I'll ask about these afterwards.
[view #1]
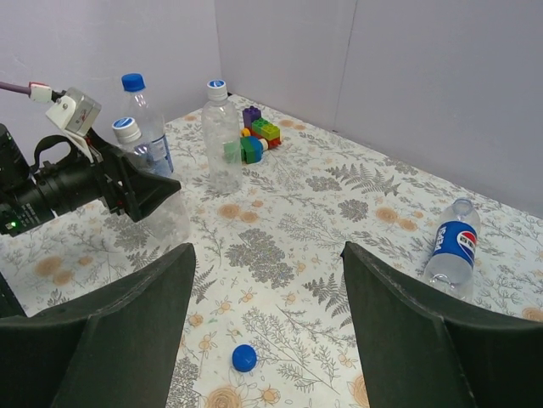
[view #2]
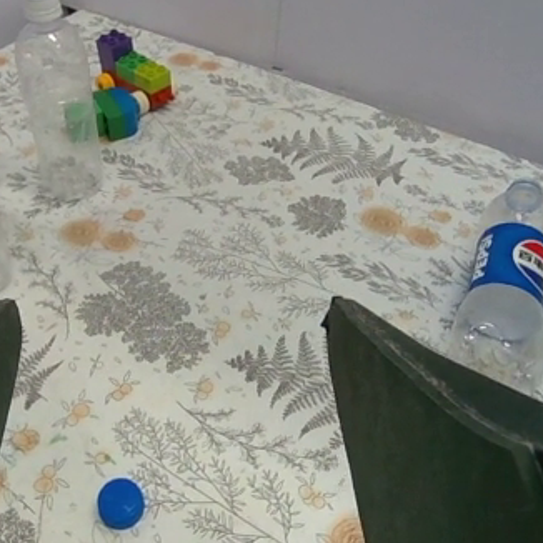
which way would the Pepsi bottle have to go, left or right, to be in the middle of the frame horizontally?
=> left
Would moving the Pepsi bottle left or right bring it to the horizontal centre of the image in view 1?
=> left
